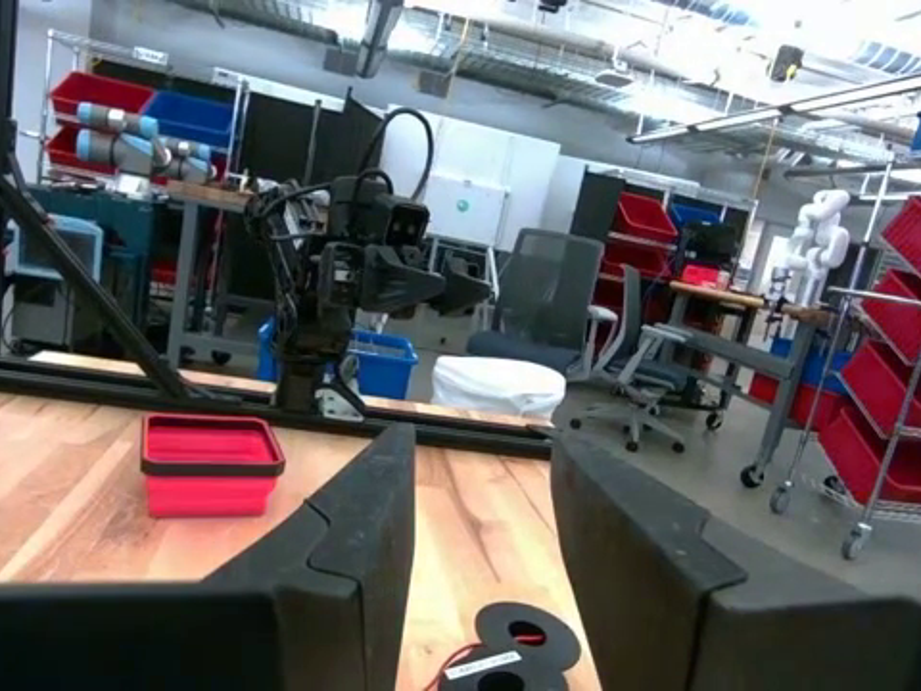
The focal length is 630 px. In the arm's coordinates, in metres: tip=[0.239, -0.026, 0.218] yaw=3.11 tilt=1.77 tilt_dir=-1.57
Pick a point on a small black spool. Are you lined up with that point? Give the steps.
Small black spool: at (509, 620)
Where the gripper would land, going straight down: below the image
Offset right in the image ~ 0.077 m
Offset up in the image ~ 0.267 m
Image right, in the arm's axes = (cos(yaw), sin(yaw)) = (cos(3.11), sin(3.11)) = (-1.000, 0.032)
Image up, in the arm's axes = (-sin(yaw), cos(yaw)) = (-0.032, -1.000)
Move = offset right * image right + offset up * image up = 0.077 * (-1.000, 0.032) + 0.267 * (-0.032, -1.000) = (-0.086, -0.265) m
Target = tip + move = (0.239, -0.026) + (-0.086, -0.265) = (0.153, -0.291) m
Distance to move = sqrt((-0.086)**2 + (-0.265)**2) = 0.279 m
Lined up (within 0.02 m)? 0.279 >= 0.02, so no
